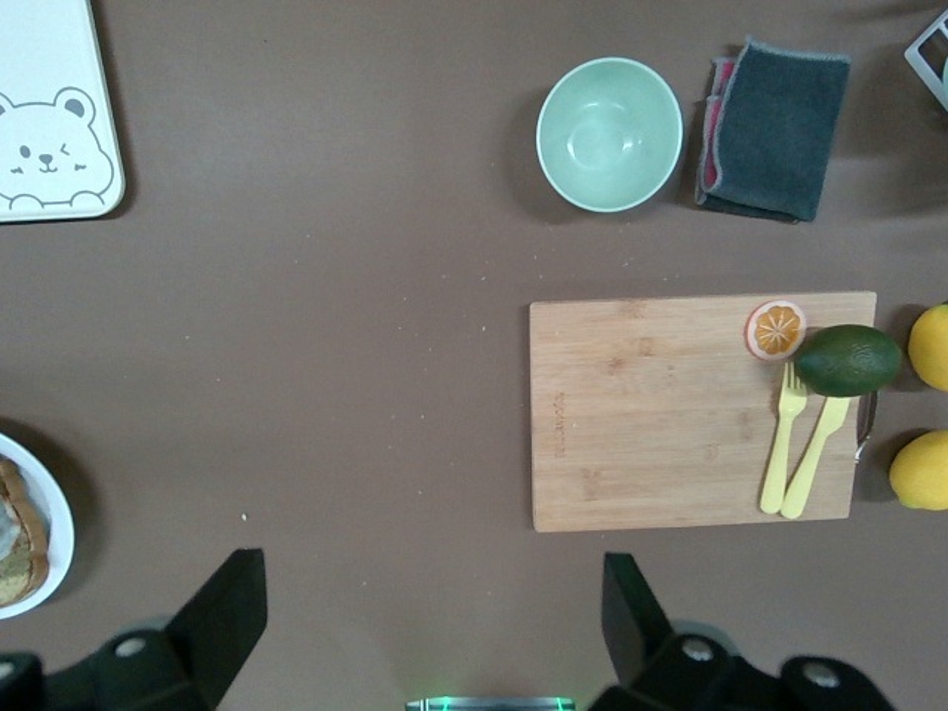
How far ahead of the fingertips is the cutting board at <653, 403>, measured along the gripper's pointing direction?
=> Approx. 39.7 centimetres.
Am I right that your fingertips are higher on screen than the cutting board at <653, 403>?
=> No.
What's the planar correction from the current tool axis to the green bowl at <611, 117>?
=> Right: 13.1 centimetres and up: 22.9 centimetres.
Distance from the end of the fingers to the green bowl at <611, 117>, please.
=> Approx. 44.8 centimetres.
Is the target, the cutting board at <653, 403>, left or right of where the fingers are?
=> Right.
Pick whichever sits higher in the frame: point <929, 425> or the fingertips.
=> Point <929, 425>.
